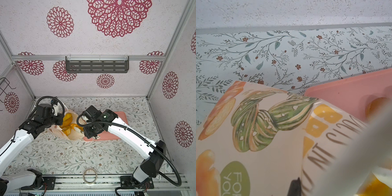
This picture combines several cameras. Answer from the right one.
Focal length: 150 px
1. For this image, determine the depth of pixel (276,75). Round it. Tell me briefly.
The camera sees pixel (276,75) at a depth of 16in.
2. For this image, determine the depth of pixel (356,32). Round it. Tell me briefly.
The camera sees pixel (356,32) at a depth of 22in.
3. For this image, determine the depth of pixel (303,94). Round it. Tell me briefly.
The camera sees pixel (303,94) at a depth of 16in.
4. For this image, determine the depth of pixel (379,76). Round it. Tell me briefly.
The camera sees pixel (379,76) at a depth of 18in.
